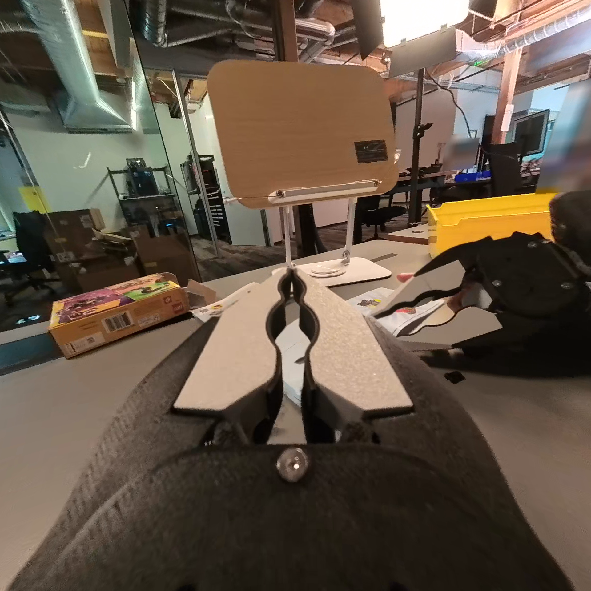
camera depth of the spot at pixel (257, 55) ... 348cm
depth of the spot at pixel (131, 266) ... 243cm
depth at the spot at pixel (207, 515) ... 4cm
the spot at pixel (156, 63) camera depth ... 292cm
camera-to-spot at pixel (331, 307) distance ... 10cm
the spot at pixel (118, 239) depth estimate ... 236cm
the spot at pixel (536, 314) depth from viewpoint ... 19cm
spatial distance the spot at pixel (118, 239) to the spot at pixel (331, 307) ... 288cm
